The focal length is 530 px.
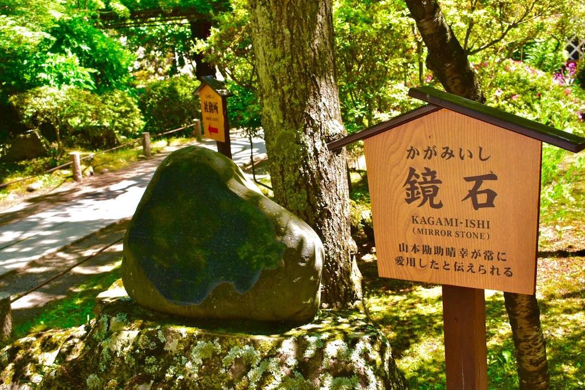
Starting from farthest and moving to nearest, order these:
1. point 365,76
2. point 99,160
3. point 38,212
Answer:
point 99,160 → point 38,212 → point 365,76

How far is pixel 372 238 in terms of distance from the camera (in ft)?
24.1

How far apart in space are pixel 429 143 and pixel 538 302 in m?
4.15

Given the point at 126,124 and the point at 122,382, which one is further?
the point at 126,124

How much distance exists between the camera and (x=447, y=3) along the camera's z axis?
7.01 meters

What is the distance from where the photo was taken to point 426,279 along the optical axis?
2539 mm

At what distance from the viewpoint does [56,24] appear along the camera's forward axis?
1345 cm

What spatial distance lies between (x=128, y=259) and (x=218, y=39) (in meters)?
5.66

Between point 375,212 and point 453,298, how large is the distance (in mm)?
595

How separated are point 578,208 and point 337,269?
5.35 meters

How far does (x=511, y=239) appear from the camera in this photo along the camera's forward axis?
2.32 meters

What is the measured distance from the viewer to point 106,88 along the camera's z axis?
49.6 feet

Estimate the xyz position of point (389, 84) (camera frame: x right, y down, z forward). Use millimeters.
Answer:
(1507, -1721, 8261)

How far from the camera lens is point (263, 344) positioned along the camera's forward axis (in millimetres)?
3055

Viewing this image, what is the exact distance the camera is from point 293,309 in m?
3.21

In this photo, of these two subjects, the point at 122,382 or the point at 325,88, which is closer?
the point at 122,382

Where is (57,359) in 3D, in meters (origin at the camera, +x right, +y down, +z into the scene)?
(-1.62, 1.13, 3.65)

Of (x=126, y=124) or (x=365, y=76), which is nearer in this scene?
(x=365, y=76)

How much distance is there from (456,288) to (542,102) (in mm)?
4307

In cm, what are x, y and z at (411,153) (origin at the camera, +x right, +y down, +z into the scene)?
(55, -19, 247)

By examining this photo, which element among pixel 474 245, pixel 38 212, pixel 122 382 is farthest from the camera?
pixel 38 212

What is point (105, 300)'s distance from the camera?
3755 mm

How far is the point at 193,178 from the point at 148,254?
0.55 m
